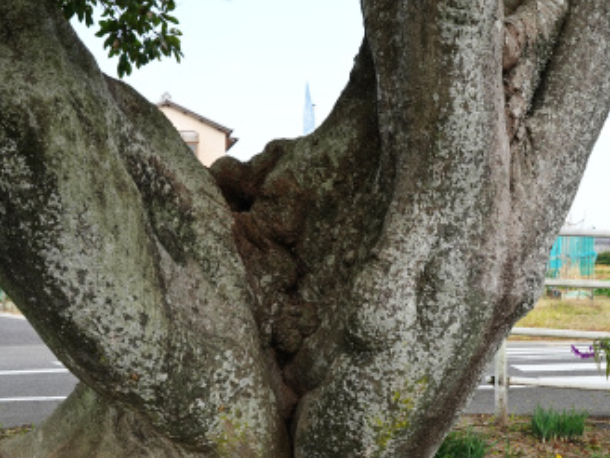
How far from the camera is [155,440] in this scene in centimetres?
368

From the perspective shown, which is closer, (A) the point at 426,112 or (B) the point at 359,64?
(A) the point at 426,112

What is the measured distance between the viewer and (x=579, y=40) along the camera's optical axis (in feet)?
11.5

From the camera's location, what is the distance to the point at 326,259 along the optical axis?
12.0ft

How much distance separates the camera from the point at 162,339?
3.22m

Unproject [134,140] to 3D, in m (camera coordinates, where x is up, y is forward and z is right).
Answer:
(0.37, 3.47, -0.73)

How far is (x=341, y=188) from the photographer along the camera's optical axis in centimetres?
368

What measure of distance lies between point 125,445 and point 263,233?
124 cm

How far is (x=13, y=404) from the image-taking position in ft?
23.8

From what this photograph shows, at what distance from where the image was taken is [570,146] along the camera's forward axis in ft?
11.3

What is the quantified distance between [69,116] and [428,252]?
1447 mm

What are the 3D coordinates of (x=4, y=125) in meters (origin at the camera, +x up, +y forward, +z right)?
(0.37, 2.90, -1.07)

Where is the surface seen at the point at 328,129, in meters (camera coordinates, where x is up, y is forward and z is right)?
(0.46, 3.78, 0.10)

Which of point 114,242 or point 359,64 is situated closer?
point 114,242

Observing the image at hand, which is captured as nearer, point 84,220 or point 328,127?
point 84,220

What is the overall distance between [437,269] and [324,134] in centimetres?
97

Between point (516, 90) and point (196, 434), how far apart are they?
1948 millimetres

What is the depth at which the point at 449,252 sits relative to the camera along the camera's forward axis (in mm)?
3115

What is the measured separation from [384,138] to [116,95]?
3.96 feet

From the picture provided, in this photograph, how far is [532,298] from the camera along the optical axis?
134 inches

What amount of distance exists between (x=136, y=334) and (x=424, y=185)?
1250mm
